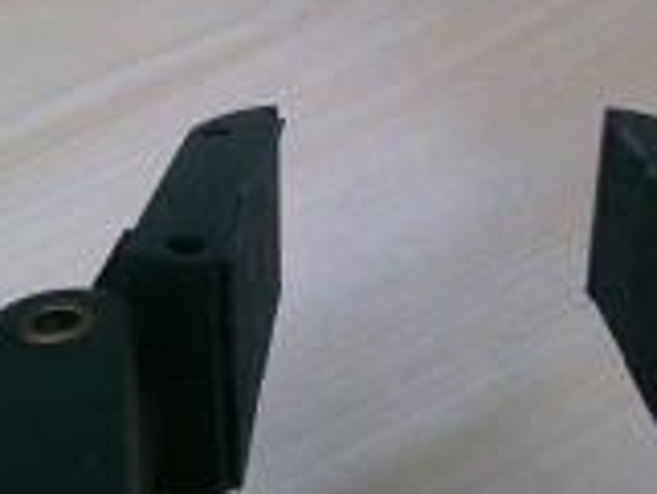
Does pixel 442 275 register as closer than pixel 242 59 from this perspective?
Yes

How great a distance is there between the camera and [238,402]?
0.087 meters

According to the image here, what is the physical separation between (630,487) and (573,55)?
0.279 feet

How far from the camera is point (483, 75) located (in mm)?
175

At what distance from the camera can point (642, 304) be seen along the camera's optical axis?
97 millimetres

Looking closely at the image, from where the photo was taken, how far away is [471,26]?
0.180 m

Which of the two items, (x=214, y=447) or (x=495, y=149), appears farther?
(x=495, y=149)

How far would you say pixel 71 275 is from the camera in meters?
0.161

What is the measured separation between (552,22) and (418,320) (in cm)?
7.2

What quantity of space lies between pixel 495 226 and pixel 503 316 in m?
0.017

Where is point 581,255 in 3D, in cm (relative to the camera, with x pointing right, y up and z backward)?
(4.5, -0.1, -15.7)

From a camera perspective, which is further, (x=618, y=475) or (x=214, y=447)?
(x=618, y=475)

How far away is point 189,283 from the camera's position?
80 mm

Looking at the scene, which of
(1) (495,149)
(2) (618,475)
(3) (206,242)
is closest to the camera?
(3) (206,242)

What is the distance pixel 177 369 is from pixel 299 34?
0.372ft

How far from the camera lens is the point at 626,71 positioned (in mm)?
173

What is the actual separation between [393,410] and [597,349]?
0.119 ft

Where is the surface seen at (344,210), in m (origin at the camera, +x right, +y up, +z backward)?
(0.003, 0.007, -0.163)

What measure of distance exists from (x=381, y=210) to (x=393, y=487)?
0.162 feet

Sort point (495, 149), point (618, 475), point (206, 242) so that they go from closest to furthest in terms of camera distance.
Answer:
1. point (206, 242)
2. point (618, 475)
3. point (495, 149)

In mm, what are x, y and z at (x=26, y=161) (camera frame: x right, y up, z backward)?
(-57, 17, -172)

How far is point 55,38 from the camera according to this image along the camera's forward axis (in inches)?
7.30

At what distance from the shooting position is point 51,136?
17.5cm
